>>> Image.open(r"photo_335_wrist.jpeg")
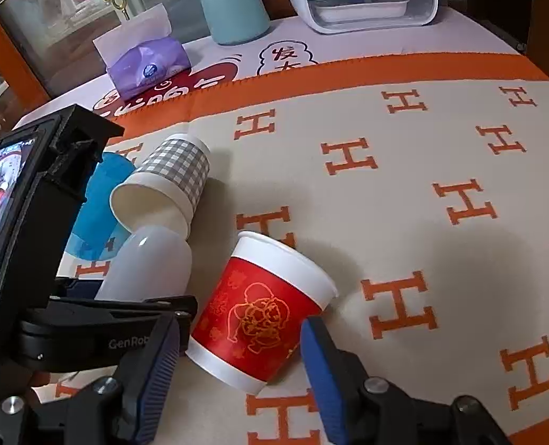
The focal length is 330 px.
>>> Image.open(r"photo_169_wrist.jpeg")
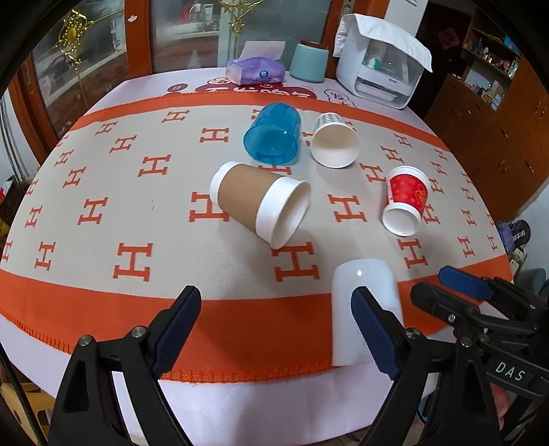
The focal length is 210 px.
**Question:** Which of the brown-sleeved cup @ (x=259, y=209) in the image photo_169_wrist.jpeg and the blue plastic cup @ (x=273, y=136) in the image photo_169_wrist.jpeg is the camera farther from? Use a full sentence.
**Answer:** Of the brown-sleeved cup @ (x=259, y=209) in the image photo_169_wrist.jpeg and the blue plastic cup @ (x=273, y=136) in the image photo_169_wrist.jpeg, the more distant from the viewpoint is the blue plastic cup.

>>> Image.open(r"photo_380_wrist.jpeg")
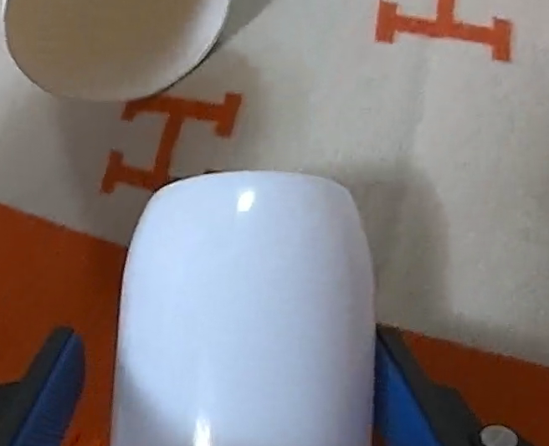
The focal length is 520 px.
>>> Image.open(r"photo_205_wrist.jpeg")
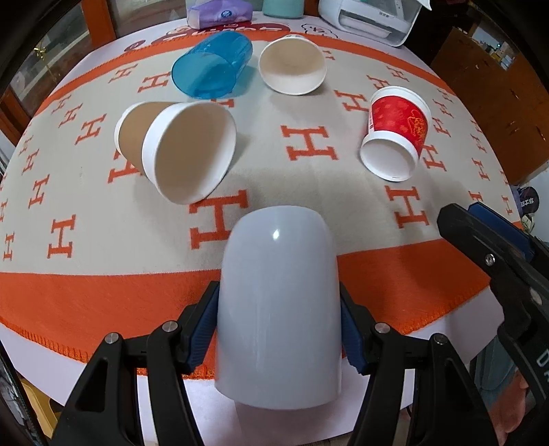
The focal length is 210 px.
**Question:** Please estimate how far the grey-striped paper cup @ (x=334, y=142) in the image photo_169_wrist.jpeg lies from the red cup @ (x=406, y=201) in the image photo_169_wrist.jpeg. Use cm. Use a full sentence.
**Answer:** The direct distance between the grey-striped paper cup @ (x=334, y=142) in the image photo_169_wrist.jpeg and the red cup @ (x=406, y=201) in the image photo_169_wrist.jpeg works out to 13.0 centimetres.

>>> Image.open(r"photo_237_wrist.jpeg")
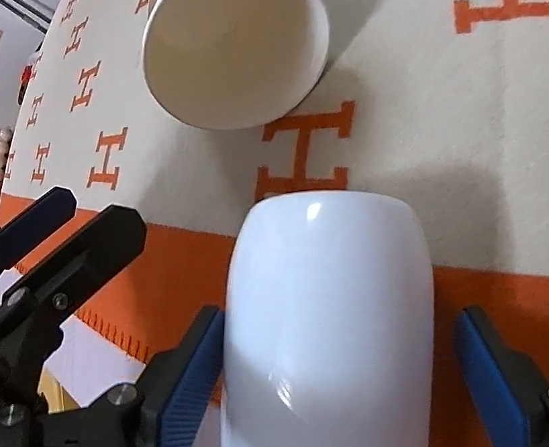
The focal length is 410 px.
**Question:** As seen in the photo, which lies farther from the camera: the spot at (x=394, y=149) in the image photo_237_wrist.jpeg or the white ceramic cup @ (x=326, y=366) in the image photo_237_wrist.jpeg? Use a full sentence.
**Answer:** Of the spot at (x=394, y=149) in the image photo_237_wrist.jpeg and the white ceramic cup @ (x=326, y=366) in the image photo_237_wrist.jpeg, the one with the larger depth is the spot at (x=394, y=149) in the image photo_237_wrist.jpeg.

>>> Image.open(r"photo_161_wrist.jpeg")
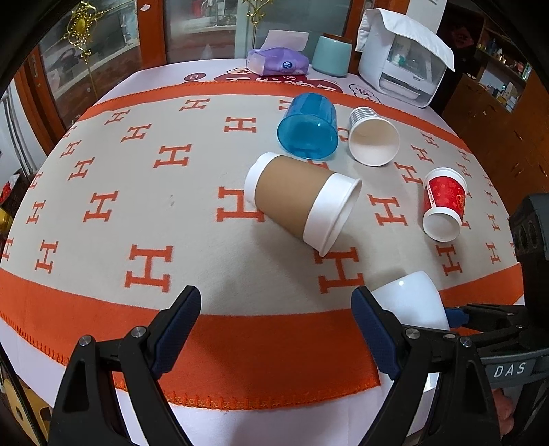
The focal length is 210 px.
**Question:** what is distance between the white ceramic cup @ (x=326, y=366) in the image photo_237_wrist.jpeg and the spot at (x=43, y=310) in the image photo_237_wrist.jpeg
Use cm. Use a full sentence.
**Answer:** The vector from the white ceramic cup @ (x=326, y=366) in the image photo_237_wrist.jpeg to the spot at (x=43, y=310) in the image photo_237_wrist.jpeg has a length of 7.7 centimetres.

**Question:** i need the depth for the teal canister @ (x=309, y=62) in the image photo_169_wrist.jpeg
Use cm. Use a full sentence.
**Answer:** The teal canister @ (x=309, y=62) in the image photo_169_wrist.jpeg has a depth from the camera of 46.3 centimetres.

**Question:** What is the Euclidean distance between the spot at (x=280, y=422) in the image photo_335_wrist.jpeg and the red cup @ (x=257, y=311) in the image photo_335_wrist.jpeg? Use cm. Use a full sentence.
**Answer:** The actual distance between the spot at (x=280, y=422) in the image photo_335_wrist.jpeg and the red cup @ (x=257, y=311) in the image photo_335_wrist.jpeg is close to 7.9 centimetres.

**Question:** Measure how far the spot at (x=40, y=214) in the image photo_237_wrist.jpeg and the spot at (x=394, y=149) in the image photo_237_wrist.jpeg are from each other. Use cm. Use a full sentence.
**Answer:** The spot at (x=40, y=214) in the image photo_237_wrist.jpeg and the spot at (x=394, y=149) in the image photo_237_wrist.jpeg are 17.1 centimetres apart.

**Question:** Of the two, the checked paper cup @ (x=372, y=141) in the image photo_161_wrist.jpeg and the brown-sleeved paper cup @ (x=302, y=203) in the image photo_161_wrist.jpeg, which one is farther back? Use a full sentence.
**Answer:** Checking the checked paper cup @ (x=372, y=141) in the image photo_161_wrist.jpeg against the brown-sleeved paper cup @ (x=302, y=203) in the image photo_161_wrist.jpeg, the farther from the camera turns out to be the checked paper cup.

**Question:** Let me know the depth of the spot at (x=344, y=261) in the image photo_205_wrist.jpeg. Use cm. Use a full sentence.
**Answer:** The spot at (x=344, y=261) in the image photo_205_wrist.jpeg lies at roughly 14.9 centimetres from the camera.

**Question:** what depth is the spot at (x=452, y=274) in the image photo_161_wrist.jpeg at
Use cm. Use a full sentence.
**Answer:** The camera's distance to the spot at (x=452, y=274) in the image photo_161_wrist.jpeg comes out to 19.1 centimetres.

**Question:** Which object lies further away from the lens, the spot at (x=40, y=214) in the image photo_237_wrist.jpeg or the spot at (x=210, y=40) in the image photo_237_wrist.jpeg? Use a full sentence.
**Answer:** Of the pair the spot at (x=40, y=214) in the image photo_237_wrist.jpeg and the spot at (x=210, y=40) in the image photo_237_wrist.jpeg, the one farther out is the spot at (x=40, y=214) in the image photo_237_wrist.jpeg.

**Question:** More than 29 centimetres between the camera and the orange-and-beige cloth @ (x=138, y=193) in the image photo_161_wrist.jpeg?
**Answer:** no

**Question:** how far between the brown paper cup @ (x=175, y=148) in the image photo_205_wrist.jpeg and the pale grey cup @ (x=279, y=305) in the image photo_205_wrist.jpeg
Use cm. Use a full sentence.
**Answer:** A straight line from the brown paper cup @ (x=175, y=148) in the image photo_205_wrist.jpeg to the pale grey cup @ (x=279, y=305) in the image photo_205_wrist.jpeg would be 10.0 centimetres long.

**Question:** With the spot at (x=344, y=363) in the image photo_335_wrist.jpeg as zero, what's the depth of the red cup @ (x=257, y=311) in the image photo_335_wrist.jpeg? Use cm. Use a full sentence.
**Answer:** With the spot at (x=344, y=363) in the image photo_335_wrist.jpeg set to zero depth, the red cup @ (x=257, y=311) in the image photo_335_wrist.jpeg sits at 7.0 centimetres.

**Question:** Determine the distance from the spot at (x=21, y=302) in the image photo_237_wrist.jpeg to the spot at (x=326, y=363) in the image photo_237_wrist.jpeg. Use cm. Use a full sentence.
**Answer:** From the spot at (x=21, y=302) in the image photo_237_wrist.jpeg to the spot at (x=326, y=363) in the image photo_237_wrist.jpeg it is 8.2 centimetres.

